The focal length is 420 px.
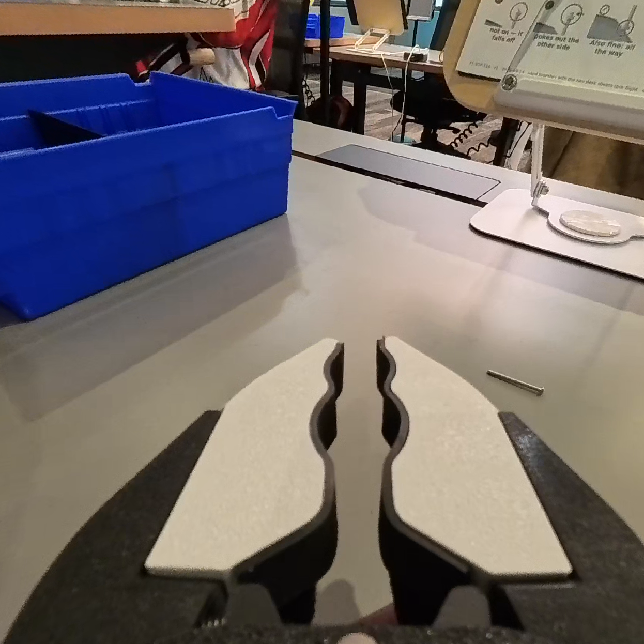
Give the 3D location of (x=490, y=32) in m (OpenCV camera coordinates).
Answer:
(0.149, -0.240, 0.376)

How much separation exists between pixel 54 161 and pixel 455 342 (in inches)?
10.81

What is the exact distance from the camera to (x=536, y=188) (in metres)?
0.478

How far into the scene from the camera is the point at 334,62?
282.4cm

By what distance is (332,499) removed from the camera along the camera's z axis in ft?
0.231

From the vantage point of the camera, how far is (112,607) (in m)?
0.056

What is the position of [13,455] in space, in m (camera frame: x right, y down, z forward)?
(-0.150, 0.070, 0.217)

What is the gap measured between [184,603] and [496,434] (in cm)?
6.5

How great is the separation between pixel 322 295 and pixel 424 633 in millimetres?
300

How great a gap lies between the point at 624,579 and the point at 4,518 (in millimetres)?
233

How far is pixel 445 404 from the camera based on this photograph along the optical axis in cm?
9.3

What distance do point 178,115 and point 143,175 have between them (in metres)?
0.231

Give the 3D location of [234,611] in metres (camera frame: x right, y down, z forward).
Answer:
(-0.011, 0.040, 0.054)

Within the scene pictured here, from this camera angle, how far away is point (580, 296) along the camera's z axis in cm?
33.8

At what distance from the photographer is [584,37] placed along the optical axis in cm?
33.7

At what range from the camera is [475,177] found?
0.591 meters

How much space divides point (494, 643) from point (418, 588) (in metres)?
0.024

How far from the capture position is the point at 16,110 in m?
0.441
